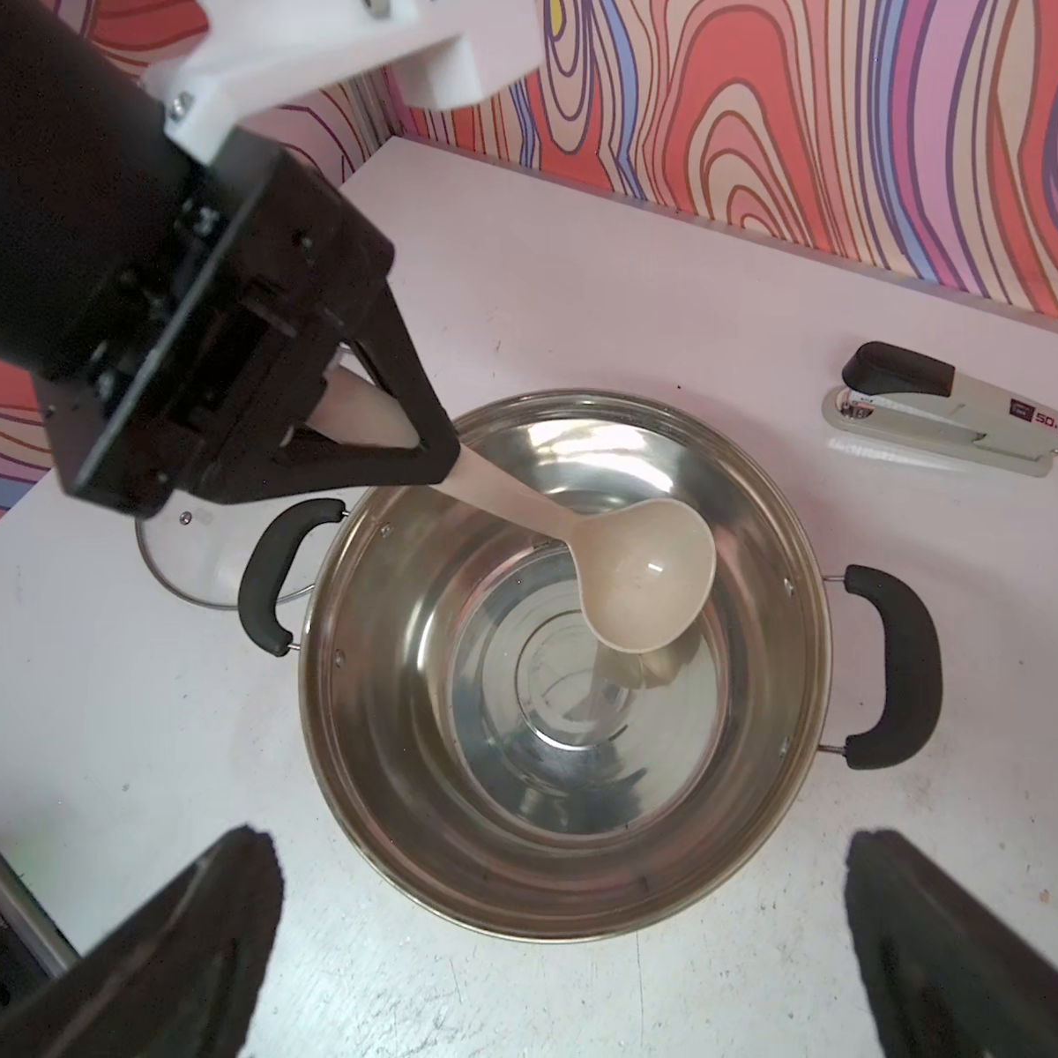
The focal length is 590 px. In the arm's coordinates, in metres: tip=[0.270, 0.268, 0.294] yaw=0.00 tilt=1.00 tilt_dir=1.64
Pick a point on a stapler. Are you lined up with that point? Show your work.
Stapler: at (945, 413)
Going straight down, the gripper lands at: (621, 888)
Gap right in the picture ≈ 0.233 m
Gap up in the picture ≈ 0.269 m
Picture right, in the arm's axes = (cos(yaw), sin(yaw)) = (cos(0.00), sin(0.00)) = (1.000, 0.000)
Picture up, in the arm's axes = (-sin(yaw), cos(yaw)) = (0.000, 1.000)
Move = gap right × picture right + gap up × picture up = 0.233 × (1.000, 0.000) + 0.269 × (0.000, 1.000) = (0.233, 0.269) m
New position = tip + move = (0.270, 0.268) + (0.233, 0.269) = (0.503, 0.537) m
Distance to move = √(0.233² + 0.269²) = 0.356 m
Lined up (within 0.02 m)? 0.356 ≥ 0.02, so no
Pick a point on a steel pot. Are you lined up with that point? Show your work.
Steel pot: at (560, 925)
Going straight down, the gripper lands at: (621, 888)
Gap right in the picture ≈ -0.025 m
Gap up in the picture ≈ -0.013 m
Picture right, in the arm's axes = (cos(yaw), sin(yaw)) = (cos(0.00), sin(0.00)) = (1.000, 0.000)
Picture up, in the arm's axes = (-sin(yaw), cos(yaw)) = (0.000, 1.000)
Move = gap right × picture right + gap up × picture up = -0.025 × (1.000, 0.000) + (-0.013) × (0.000, 1.000) = (-0.025, -0.013) m
New position = tip + move = (0.270, 0.268) + (-0.025, -0.013) = (0.245, 0.255) m
Distance to move = √((-0.025)² + (-0.013)²) = 0.028 m
Lined up (within 0.02 m)? 0.028 ≥ 0.02, so no
